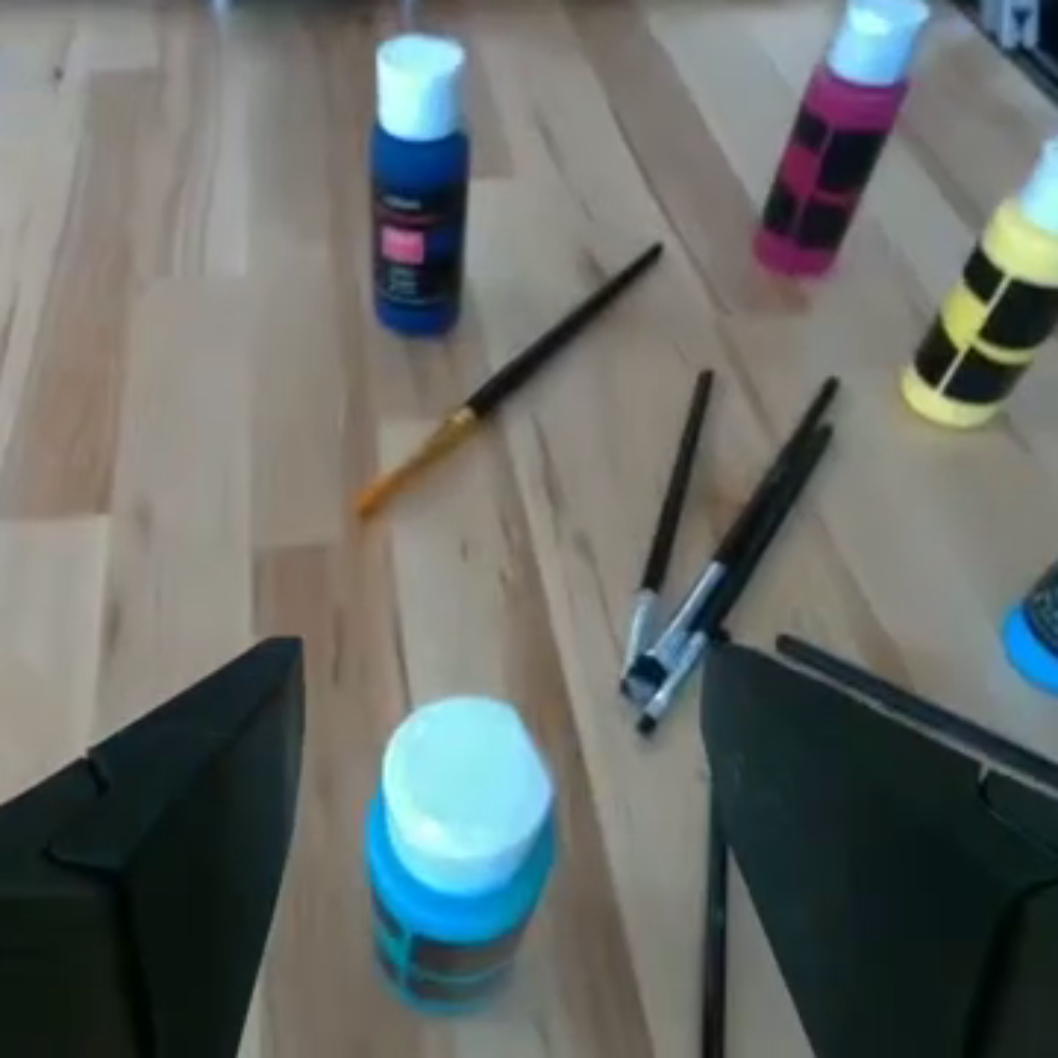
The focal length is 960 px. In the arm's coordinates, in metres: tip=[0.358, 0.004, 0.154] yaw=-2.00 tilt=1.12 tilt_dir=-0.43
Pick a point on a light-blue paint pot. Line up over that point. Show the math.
Light-blue paint pot: pixel (459, 847)
Spot straight below the gripper: (501, 882)
Error right in the picture ≈ -0.006 m
Error up in the picture ≈ 0.004 m
Picture right, in the arm's axes = (cos(yaw), sin(yaw)) = (cos(-2.00), sin(-2.00)) = (-0.416, -0.909)
Picture up, in the arm's axes = (-sin(yaw), cos(yaw)) = (0.909, -0.416)
Move = error right × picture right + error up × picture up = -0.006 × (-0.416, -0.909) + 0.004 × (0.909, -0.416) = (0.006, 0.004) m
Target = tip + move = (0.358, 0.004) + (0.006, 0.004) = (0.364, 0.008) m
Length of the move = √(0.006² + 0.004²) = 0.007 m
Already lined up (within 0.02 m)? 0.007 < 0.02, so yes
